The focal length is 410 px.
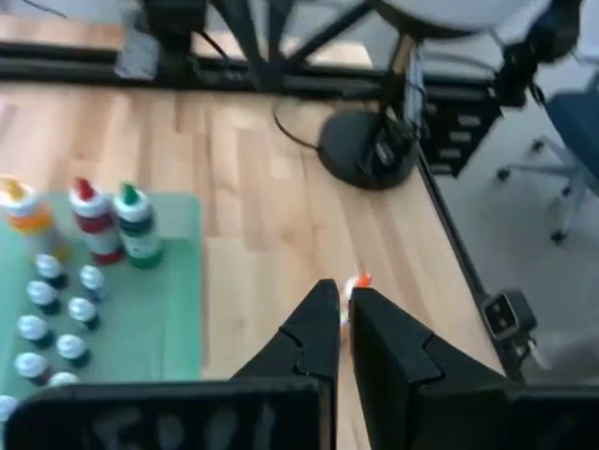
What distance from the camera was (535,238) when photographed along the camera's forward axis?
1.77 metres

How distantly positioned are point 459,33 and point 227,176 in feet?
1.06

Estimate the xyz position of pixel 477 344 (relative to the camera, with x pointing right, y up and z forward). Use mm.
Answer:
(205, -137, 457)

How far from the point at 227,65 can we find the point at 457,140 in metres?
0.47

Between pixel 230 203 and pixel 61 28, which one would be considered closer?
pixel 230 203

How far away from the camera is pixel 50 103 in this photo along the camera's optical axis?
0.58 meters

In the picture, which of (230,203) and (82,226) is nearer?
(82,226)

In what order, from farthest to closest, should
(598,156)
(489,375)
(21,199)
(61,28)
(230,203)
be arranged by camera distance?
(598,156) → (61,28) → (230,203) → (21,199) → (489,375)

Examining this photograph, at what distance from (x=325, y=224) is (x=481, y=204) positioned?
1.54 m

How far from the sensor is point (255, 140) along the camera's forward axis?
600 millimetres

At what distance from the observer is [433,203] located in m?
0.58

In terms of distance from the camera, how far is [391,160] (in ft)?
1.80

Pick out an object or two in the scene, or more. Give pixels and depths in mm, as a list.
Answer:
- red-topped bottle (91,221): 384 mm

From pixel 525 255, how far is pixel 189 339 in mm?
1687

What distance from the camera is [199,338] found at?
0.41 m

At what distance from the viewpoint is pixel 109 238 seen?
1.349 feet

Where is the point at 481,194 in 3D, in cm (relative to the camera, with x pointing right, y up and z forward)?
(85.9, 14.4, 188.1)

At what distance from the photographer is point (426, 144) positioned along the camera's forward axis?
2.645ft
